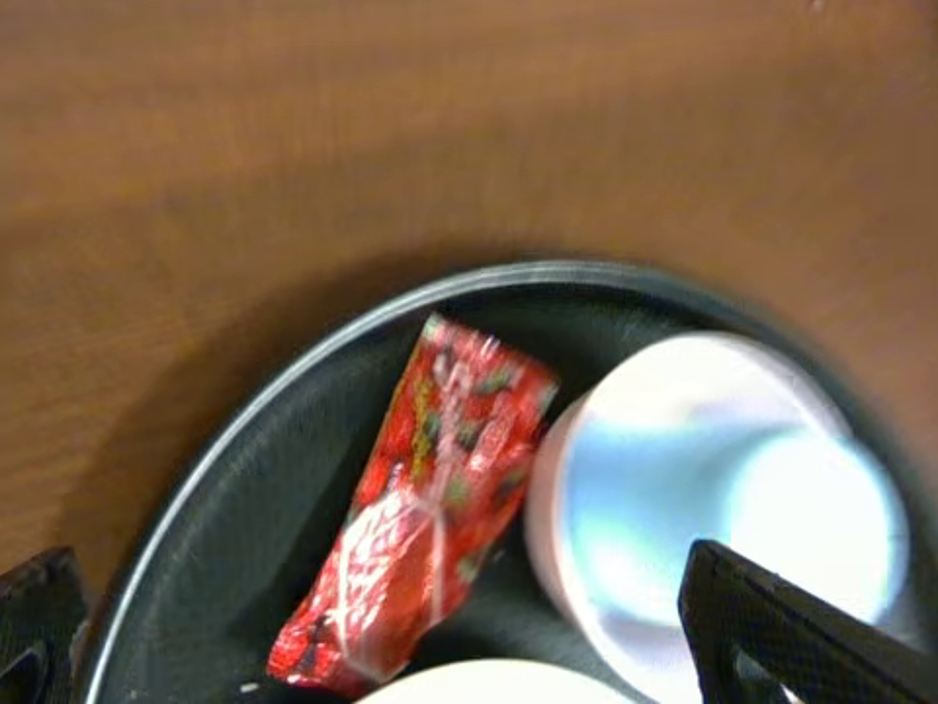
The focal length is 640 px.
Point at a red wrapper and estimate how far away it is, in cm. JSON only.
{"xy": [440, 489], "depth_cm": 22.5}
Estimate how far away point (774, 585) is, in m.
0.076
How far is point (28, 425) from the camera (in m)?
0.210
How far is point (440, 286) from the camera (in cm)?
23.1
